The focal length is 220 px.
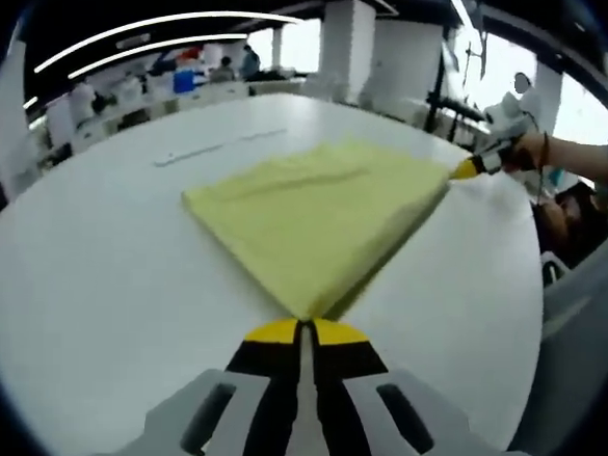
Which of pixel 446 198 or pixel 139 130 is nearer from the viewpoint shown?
pixel 446 198

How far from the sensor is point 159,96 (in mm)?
1515

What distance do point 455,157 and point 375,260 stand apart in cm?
46.6

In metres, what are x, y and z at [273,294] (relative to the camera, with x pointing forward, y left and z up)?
(0.151, 0.021, -0.047)

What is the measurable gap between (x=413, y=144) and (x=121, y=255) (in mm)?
583

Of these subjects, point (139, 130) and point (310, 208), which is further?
point (139, 130)

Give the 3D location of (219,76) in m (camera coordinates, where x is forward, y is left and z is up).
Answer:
(2.751, 1.349, 2.436)

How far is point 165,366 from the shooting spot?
10.5 cm

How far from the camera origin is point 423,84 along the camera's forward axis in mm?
3061

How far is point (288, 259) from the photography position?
0.173 m

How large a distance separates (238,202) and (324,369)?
201 millimetres

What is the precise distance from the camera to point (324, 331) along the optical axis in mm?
97

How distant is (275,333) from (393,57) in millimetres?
4880

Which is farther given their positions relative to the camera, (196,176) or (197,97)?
(197,97)

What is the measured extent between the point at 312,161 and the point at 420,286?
0.236 metres

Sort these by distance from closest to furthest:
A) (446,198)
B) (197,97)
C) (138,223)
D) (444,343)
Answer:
(444,343) → (138,223) → (446,198) → (197,97)

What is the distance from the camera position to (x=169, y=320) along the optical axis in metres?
0.131

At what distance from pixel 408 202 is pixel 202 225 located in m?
0.237

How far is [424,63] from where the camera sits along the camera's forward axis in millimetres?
2807

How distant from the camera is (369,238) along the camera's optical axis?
7.65 inches

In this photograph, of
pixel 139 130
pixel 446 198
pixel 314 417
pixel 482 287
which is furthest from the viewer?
pixel 139 130

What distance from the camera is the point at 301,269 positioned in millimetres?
164

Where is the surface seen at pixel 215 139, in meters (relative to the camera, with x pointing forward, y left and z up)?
(0.413, 0.185, 0.186)
